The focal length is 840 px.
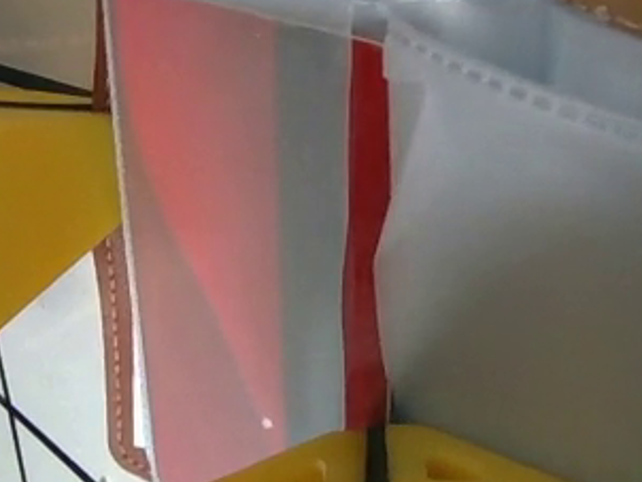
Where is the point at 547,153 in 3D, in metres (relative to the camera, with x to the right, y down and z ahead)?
(0.019, -0.007, 0.069)

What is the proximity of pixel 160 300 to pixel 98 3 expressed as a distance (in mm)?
50

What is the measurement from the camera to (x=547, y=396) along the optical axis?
76 mm

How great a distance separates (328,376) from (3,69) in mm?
112

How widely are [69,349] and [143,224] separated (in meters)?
0.08

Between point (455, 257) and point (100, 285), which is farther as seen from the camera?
point (100, 285)

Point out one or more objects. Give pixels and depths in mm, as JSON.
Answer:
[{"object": "red card", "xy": [364, 198], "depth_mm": 88}]

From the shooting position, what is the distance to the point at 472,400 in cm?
8.3

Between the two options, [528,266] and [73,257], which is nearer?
[528,266]

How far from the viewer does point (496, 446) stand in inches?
3.25

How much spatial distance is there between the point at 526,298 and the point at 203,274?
2.25 inches

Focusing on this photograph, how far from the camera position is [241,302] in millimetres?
113

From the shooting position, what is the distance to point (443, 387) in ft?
0.28

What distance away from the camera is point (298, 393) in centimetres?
10.9

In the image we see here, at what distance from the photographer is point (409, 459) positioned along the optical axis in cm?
8.3

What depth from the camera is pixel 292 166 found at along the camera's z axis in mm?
97

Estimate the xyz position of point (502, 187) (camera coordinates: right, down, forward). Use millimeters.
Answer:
(16, -5, 73)

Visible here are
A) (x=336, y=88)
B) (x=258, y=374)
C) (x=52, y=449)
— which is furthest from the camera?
(x=52, y=449)
